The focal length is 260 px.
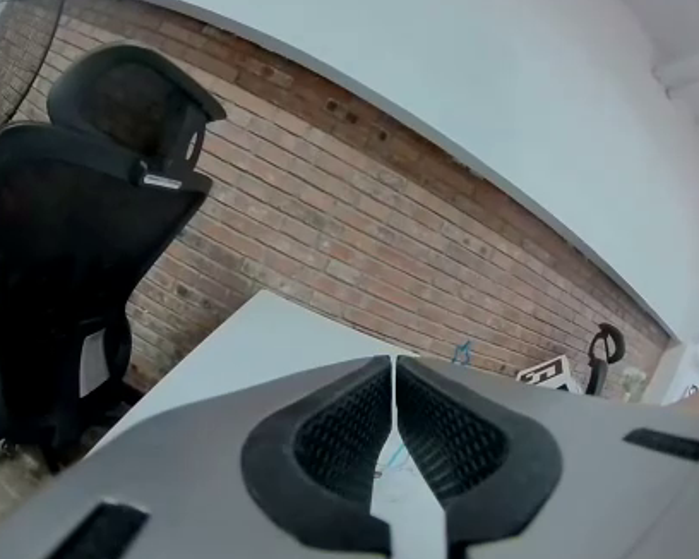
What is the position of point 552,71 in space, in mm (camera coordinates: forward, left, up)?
(578, -744, 749)

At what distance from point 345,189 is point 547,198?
71.3cm

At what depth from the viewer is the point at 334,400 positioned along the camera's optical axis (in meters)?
0.081

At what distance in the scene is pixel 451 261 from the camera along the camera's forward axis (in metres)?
0.887

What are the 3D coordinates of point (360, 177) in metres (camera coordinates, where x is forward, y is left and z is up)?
(0.782, -0.031, 0.324)

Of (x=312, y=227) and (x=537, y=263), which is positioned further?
(x=537, y=263)

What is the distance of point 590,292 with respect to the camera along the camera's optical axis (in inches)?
40.04

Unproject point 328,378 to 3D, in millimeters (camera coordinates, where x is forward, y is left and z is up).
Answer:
(94, 8, -35)

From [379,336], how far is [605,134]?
1273mm

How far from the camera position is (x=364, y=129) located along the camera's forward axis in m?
0.740

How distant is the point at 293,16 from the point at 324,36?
0.120 metres

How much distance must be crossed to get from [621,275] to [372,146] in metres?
1.307

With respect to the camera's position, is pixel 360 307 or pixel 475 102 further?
pixel 360 307

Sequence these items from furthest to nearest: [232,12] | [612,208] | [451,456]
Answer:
[612,208] → [232,12] → [451,456]

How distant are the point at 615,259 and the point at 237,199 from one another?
158.2 centimetres

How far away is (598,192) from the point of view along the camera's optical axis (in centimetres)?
72.7

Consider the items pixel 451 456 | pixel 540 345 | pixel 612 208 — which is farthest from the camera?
pixel 540 345

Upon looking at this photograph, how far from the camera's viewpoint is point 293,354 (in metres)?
0.598

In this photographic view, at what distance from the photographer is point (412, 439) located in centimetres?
10.2

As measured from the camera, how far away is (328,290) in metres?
0.870

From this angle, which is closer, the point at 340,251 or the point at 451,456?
the point at 451,456

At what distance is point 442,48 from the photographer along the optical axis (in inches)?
21.89

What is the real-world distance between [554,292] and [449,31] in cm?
115.9
